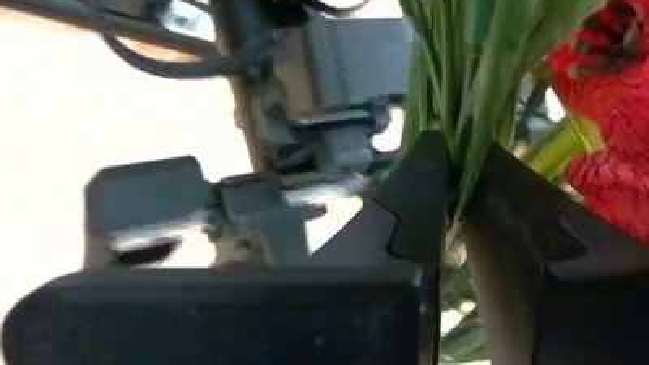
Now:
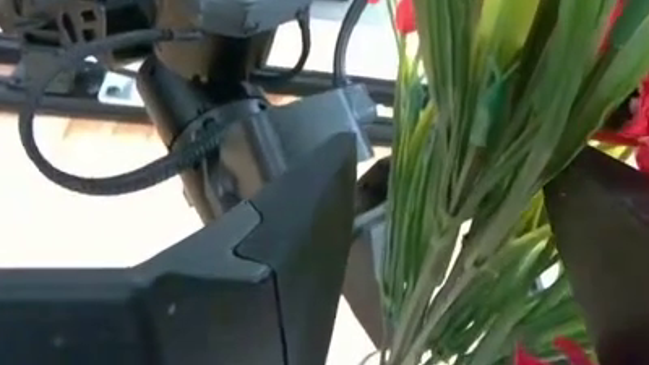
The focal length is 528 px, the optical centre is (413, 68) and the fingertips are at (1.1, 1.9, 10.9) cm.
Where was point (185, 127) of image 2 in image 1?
[245, 42]
